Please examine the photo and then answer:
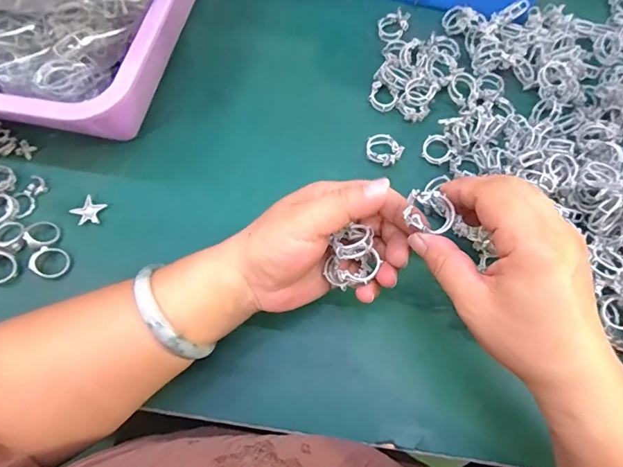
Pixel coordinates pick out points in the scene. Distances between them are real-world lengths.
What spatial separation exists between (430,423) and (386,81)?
0.286m

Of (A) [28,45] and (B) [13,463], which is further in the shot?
(A) [28,45]

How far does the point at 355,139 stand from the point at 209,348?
211mm

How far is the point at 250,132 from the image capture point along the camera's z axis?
38.7cm

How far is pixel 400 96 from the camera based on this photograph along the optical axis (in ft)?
1.241

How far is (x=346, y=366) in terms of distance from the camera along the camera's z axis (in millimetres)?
306

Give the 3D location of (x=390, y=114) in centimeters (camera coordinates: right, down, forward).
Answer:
(7.2, -10.7, 38.1)

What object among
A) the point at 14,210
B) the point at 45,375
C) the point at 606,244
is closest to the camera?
the point at 45,375

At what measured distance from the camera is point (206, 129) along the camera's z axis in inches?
15.21

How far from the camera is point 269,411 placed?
0.989 ft

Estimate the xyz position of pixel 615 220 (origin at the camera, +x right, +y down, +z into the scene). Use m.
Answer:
(0.229, -0.010, 0.301)

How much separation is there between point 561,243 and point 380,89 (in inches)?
9.84

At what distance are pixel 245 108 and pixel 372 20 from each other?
0.161m

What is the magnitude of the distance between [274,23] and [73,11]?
183mm

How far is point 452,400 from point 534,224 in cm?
16.3

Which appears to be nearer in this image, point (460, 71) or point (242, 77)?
point (460, 71)

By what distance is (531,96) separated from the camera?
14.88 inches

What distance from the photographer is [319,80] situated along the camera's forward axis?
1.331 ft

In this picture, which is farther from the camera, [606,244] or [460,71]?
[460,71]

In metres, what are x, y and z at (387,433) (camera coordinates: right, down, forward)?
(0.053, 0.137, 0.287)

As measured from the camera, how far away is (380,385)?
11.73 inches

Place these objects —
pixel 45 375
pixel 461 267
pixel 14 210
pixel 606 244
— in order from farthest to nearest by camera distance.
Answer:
pixel 14 210, pixel 606 244, pixel 45 375, pixel 461 267

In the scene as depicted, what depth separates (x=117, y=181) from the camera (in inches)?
14.70
